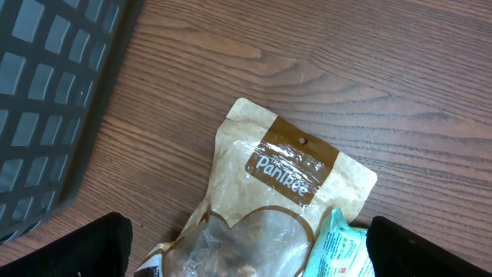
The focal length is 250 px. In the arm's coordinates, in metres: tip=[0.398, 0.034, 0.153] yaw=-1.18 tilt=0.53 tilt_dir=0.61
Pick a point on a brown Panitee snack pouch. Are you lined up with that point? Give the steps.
Brown Panitee snack pouch: at (284, 178)
Going straight down, the gripper lands at: (263, 184)
Offset right in the picture ≈ 0.019 m
Offset up in the picture ≈ 0.006 m
Picture right, in the arm's axes = (cos(yaw), sin(yaw)) = (cos(-1.18), sin(-1.18)) = (0.381, -0.925)
Picture up, in the arm's axes = (-sin(yaw), cos(yaw)) = (0.925, 0.381)
Move = offset right × picture right + offset up × picture up = 0.019 × (0.381, -0.925) + 0.006 × (0.925, 0.381) = (0.013, -0.015) m
Target = tip + move = (0.398, 0.034) + (0.013, -0.015) = (0.411, 0.019) m
Length of the move = √(0.013² + (-0.015)²) = 0.01985 m
Lined up (within 0.02 m)? 0.01985 < 0.02, so yes
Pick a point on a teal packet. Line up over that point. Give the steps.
Teal packet: at (339, 258)
Going straight down, the gripper lands at: (263, 184)
Offset right in the picture ≈ 0.064 m
Offset up in the picture ≈ -0.059 m
Picture right, in the arm's axes = (cos(yaw), sin(yaw)) = (cos(-1.18), sin(-1.18)) = (0.381, -0.925)
Picture up, in the arm's axes = (-sin(yaw), cos(yaw)) = (0.925, 0.381)
Move = offset right × picture right + offset up × picture up = 0.064 × (0.381, -0.925) + (-0.059) × (0.925, 0.381) = (-0.030, -0.082) m
Target = tip + move = (0.398, 0.034) + (-0.030, -0.082) = (0.368, -0.048) m
Length of the move = √((-0.030)² + (-0.082)²) = 0.087 m
Lined up to begin with (within 0.02 m)? 0.087 ≥ 0.02, so no
